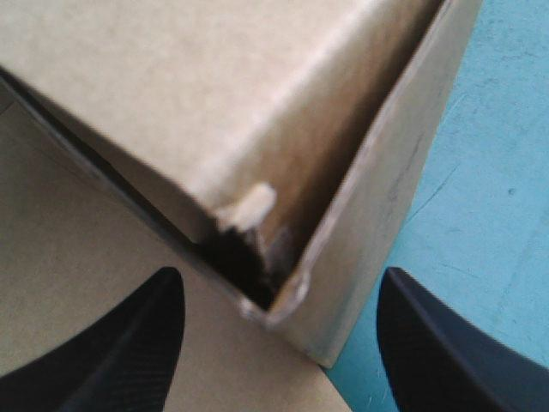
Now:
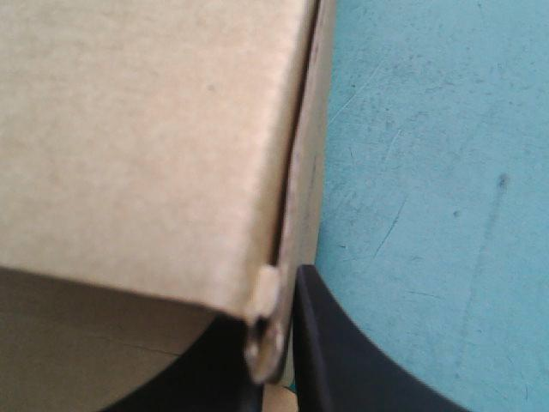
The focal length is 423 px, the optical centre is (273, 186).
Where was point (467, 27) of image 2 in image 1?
out of view
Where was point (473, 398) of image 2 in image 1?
hidden
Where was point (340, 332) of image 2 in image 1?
on the gripper
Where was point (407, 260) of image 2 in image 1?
[445, 230]
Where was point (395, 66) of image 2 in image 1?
[471, 28]
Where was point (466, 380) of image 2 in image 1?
hidden
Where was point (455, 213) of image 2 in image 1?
[511, 191]
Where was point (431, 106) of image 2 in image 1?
[504, 74]
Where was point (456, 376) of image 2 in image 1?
hidden
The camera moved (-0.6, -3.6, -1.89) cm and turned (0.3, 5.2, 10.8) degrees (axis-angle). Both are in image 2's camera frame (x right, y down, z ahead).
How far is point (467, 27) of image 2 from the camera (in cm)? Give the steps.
Match in image 1: out of view, so can't triangulate
Depth ≈ 32.1 cm
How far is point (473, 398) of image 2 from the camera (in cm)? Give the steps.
Match in image 1: hidden, so can't triangulate
Depth ≈ 23.1 cm
